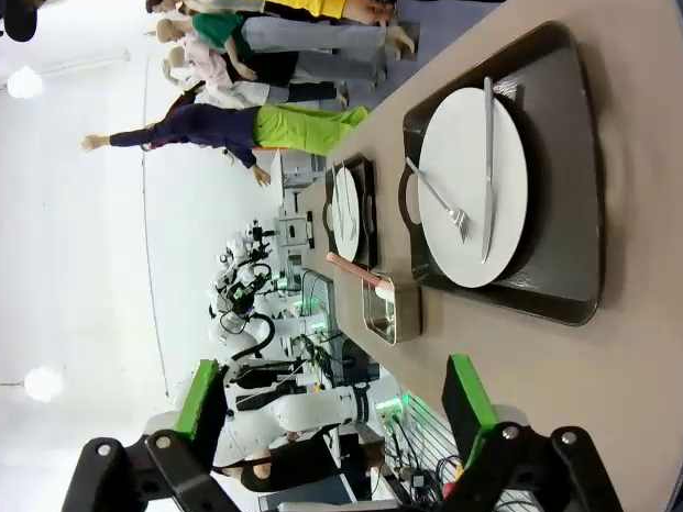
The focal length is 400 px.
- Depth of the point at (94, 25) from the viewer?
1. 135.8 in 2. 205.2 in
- 1.
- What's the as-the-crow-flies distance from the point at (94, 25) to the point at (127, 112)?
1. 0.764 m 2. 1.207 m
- 2.
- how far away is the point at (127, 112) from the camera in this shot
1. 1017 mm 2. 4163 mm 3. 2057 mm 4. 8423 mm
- 2.
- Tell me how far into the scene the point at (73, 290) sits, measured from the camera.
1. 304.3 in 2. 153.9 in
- 2.
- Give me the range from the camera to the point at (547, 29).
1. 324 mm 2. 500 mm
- 1.
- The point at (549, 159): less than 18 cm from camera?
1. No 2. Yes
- 1.
